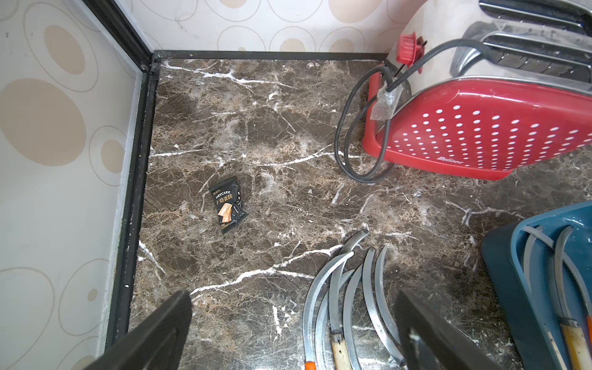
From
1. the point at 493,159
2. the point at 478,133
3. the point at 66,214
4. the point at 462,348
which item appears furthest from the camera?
the point at 493,159

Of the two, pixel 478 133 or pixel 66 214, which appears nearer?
pixel 478 133

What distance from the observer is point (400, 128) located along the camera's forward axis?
0.305m

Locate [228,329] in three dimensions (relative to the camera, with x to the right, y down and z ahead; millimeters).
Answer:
(-101, 211, 323)

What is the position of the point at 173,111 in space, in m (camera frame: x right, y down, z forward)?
(-0.233, -0.132, 0.402)

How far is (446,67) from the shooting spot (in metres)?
0.243

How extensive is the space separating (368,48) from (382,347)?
1.825ft

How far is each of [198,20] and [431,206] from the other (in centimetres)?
55.6

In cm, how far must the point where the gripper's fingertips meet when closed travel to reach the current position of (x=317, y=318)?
28.2

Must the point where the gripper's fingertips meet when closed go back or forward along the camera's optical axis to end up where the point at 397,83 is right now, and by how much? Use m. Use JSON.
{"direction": "forward", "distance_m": 0.143}

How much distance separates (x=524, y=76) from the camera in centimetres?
22.2

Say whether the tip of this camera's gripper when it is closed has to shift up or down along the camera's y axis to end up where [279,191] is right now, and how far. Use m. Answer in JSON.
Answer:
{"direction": "up", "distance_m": 0.039}

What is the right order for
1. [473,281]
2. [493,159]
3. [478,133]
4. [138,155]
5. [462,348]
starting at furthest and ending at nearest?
1. [138,155]
2. [473,281]
3. [493,159]
4. [478,133]
5. [462,348]

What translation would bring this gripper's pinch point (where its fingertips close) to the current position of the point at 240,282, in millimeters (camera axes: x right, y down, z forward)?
(-87, 99, 243)

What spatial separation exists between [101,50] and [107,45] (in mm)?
21

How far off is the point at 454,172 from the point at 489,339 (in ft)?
0.866

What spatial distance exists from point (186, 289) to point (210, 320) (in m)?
0.059

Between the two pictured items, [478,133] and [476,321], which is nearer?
[478,133]

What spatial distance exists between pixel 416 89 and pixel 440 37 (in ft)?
0.198

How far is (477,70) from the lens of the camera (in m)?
0.228

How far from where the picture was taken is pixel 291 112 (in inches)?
16.34

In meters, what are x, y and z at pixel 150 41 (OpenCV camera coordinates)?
(-0.300, -0.282, 0.435)

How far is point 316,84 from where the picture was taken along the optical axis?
17.07 inches

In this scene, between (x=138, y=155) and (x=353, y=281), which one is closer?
(x=353, y=281)

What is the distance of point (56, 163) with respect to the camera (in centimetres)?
29.1

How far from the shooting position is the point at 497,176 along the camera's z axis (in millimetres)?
381

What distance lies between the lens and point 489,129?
0.864 ft
